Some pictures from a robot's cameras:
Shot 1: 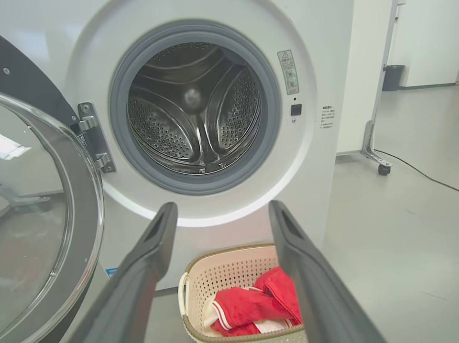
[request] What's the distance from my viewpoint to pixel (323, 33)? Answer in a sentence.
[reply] Pixel (323, 33) sits about 38 centimeters away.
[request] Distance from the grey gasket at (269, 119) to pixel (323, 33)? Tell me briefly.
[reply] Roughly 16 centimeters in a straight line.
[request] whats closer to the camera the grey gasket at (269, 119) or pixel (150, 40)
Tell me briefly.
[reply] Should be pixel (150, 40).
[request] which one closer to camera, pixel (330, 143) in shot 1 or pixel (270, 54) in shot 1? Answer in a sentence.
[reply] Pixel (270, 54) in shot 1 sits closer.
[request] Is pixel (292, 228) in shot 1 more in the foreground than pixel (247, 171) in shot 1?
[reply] yes
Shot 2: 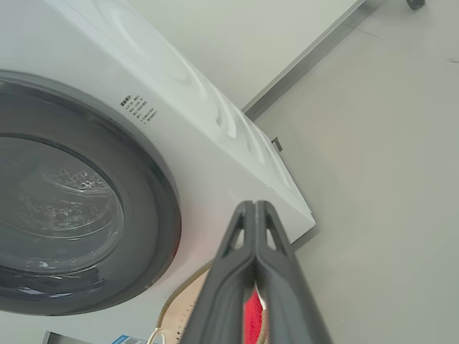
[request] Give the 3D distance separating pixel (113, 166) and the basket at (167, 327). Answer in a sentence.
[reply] It's about 36 centimeters.
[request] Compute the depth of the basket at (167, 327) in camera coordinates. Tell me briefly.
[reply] Maybe 60 centimeters.
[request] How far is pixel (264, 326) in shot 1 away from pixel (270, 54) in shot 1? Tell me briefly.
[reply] 49 centimeters
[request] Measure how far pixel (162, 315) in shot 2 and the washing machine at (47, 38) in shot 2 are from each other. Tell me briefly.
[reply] Best guess: 51 centimeters.
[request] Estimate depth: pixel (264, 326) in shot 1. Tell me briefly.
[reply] Roughly 44 centimeters from the viewpoint.
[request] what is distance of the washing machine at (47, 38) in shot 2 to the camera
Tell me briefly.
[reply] Roughly 36 centimeters.
